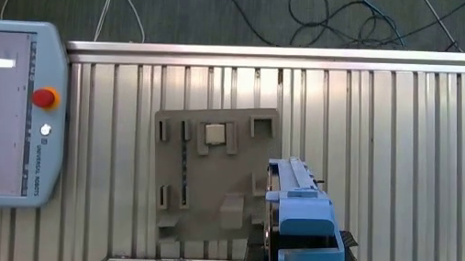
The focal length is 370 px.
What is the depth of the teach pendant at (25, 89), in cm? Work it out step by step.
Actual span: about 29.5 cm
Edge pixels: (25, 21), (25, 206)
Span in pixels = 206 - 21 = 185 px
Distance = focal length * actual span / span in pixels = 370 * 29.5 / 185 = 59.0 cm
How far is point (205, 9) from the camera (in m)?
1.477
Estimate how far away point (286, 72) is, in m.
0.633
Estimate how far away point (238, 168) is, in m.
0.608
